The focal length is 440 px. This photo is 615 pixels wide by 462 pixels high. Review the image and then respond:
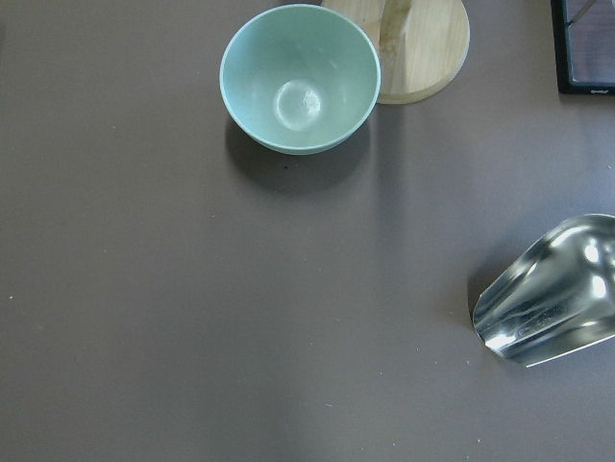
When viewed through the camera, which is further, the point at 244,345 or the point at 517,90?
the point at 517,90

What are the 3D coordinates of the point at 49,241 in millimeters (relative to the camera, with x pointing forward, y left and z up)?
(402, 235, -10)

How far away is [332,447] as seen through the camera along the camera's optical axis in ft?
1.21

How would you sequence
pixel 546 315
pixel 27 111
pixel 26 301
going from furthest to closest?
pixel 27 111 > pixel 26 301 > pixel 546 315

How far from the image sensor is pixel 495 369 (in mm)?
378

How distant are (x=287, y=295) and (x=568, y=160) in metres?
0.29

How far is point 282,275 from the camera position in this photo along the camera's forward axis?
0.39m

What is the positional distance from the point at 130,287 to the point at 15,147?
17.7cm

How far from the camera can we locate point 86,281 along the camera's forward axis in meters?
0.39

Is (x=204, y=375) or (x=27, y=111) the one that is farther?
(x=27, y=111)

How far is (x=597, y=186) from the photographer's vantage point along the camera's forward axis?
0.41 meters

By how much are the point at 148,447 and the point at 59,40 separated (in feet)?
1.29

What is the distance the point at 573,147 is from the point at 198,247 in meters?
0.36

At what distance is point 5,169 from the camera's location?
0.41 meters

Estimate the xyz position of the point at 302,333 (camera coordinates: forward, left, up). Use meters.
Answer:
(0.385, 0.006, -0.090)

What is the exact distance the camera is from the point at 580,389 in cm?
37.4

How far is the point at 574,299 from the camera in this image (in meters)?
0.36

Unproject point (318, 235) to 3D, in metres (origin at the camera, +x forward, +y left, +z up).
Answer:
(0.401, -0.009, -0.005)

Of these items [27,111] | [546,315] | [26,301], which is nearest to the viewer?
[546,315]

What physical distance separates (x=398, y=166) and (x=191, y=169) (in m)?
0.19

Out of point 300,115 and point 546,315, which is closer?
point 546,315

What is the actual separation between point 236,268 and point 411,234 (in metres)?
0.16

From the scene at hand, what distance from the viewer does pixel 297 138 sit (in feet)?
1.33
